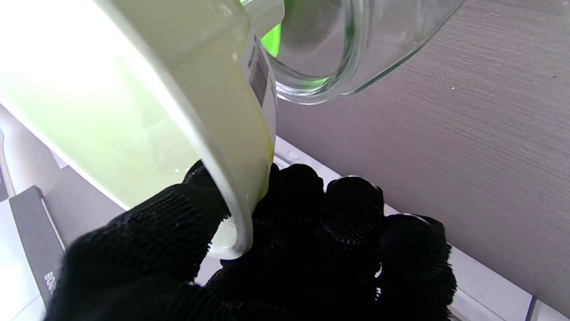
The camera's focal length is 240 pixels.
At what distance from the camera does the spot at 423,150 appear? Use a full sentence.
The camera is separated from the spot at 423,150 by 28.7 centimeters.
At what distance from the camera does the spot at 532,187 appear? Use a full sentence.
The camera is separated from the spot at 532,187 by 22.0 centimeters.
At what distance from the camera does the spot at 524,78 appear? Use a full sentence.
The camera is separated from the spot at 524,78 by 17.0 centimeters.
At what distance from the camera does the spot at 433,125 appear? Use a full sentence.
The camera is separated from the spot at 433,125 by 25.4 centimeters.
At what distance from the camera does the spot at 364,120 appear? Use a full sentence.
The camera is separated from the spot at 364,120 by 32.4 centimeters.
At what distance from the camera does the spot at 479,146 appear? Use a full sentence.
The camera is separated from the spot at 479,146 by 23.2 centimeters.
